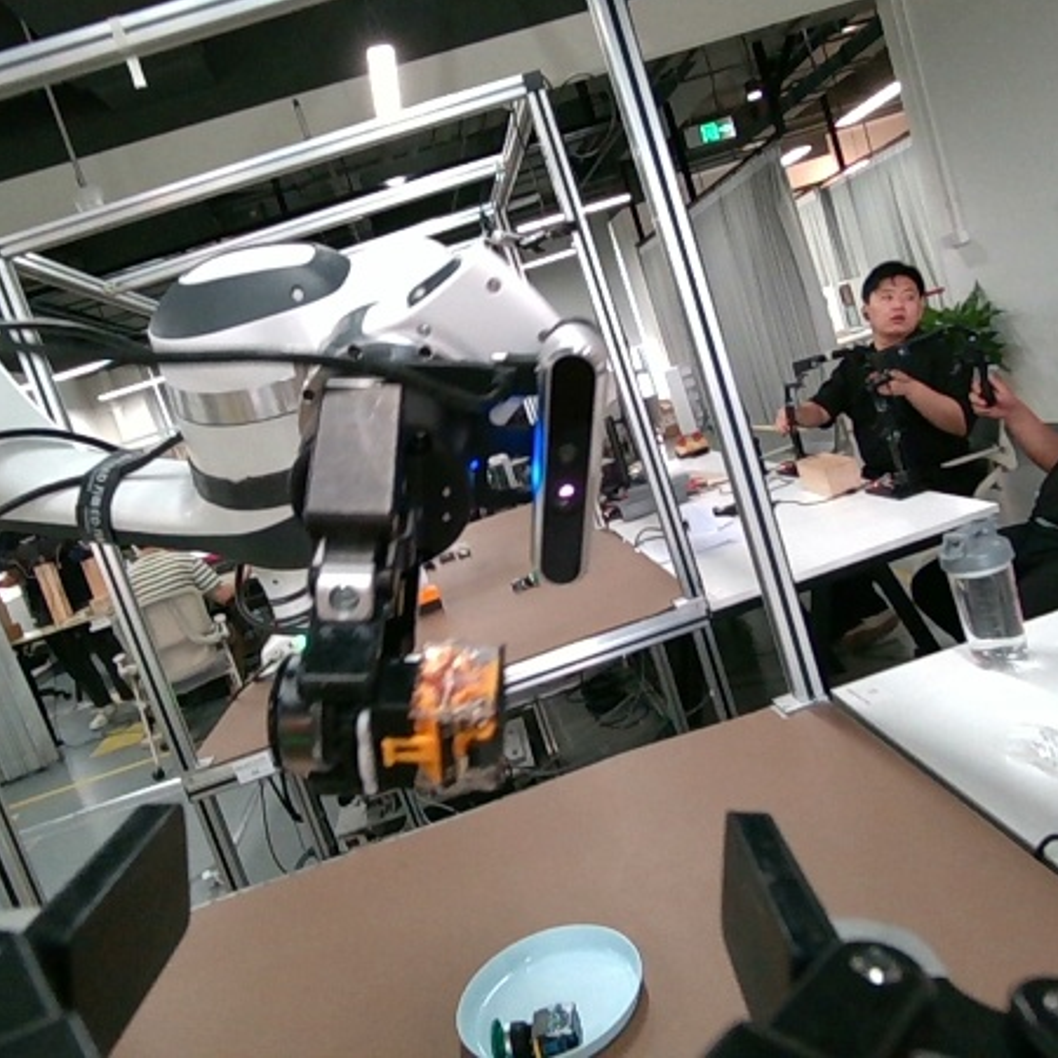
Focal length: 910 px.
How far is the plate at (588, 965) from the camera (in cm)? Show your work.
Physical size ≈ 17.2 cm
Edges: (464, 990), (640, 990)
Apparent size = 640 - 464 = 176 px
Distance = focal length * physical size / apparent size = 910 * 17.2 / 176 = 88.9 cm
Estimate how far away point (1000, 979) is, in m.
0.733
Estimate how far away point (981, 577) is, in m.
1.229
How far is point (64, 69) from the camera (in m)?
1.237
